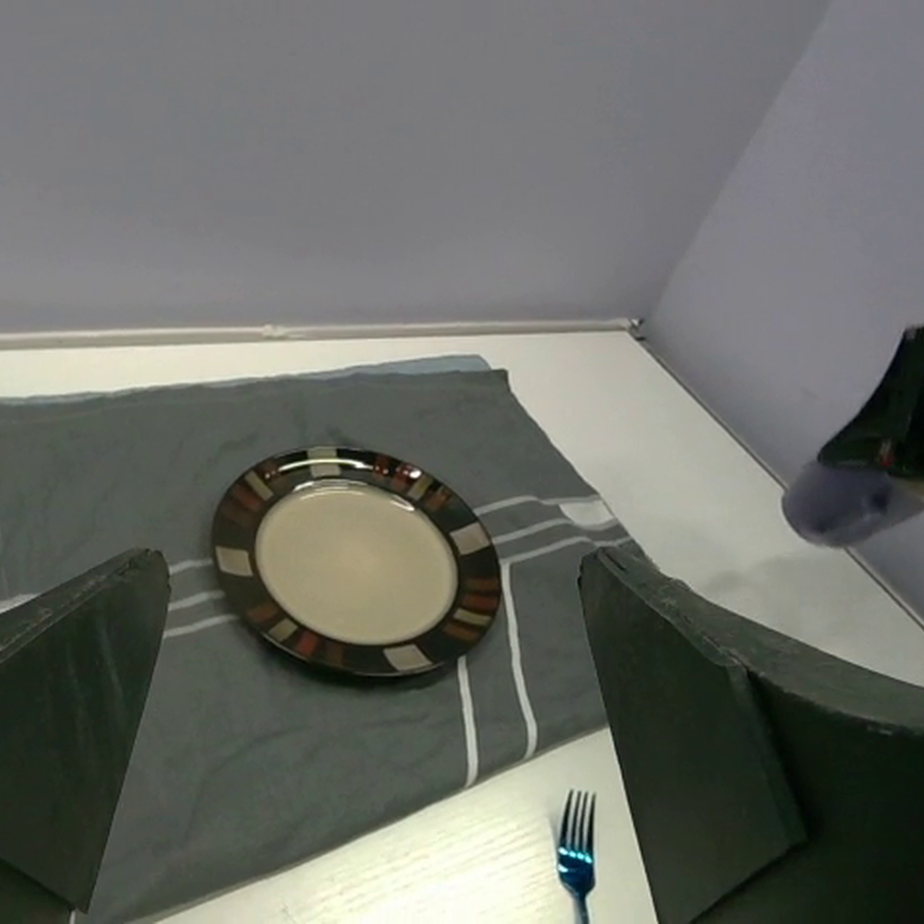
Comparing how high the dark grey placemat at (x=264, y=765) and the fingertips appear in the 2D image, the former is lower.
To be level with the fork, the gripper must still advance 3 cm.
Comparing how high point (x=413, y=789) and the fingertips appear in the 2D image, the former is lower.
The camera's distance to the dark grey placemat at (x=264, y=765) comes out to 45 cm.
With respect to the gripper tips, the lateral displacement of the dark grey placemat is 8 cm to the left.
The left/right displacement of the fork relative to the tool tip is 11 cm to the right.
